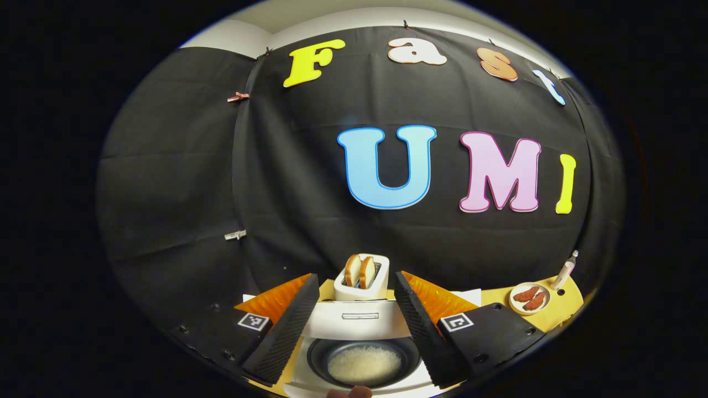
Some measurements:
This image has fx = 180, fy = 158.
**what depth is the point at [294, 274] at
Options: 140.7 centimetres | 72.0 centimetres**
72.0 centimetres

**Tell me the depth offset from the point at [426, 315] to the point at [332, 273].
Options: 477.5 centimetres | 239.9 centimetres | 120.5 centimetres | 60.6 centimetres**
60.6 centimetres

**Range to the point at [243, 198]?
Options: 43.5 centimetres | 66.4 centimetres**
66.4 centimetres

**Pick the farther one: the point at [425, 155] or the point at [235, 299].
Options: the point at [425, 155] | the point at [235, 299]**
the point at [235, 299]

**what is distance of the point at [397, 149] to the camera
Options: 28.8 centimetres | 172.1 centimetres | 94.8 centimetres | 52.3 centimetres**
52.3 centimetres

